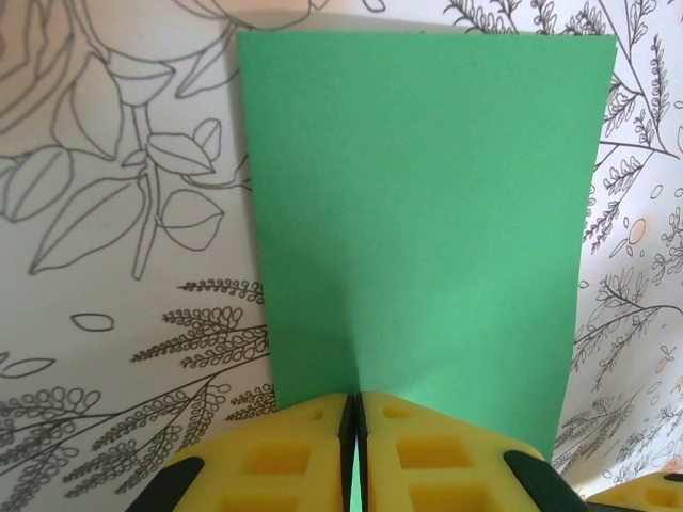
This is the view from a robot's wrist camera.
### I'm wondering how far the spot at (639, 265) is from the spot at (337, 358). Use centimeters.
12 cm

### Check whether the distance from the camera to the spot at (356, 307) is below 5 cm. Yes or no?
No

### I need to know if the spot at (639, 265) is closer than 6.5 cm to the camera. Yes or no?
No

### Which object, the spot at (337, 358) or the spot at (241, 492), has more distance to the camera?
The spot at (337, 358)

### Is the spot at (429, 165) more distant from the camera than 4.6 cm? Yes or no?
Yes

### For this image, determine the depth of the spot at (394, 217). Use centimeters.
8 cm

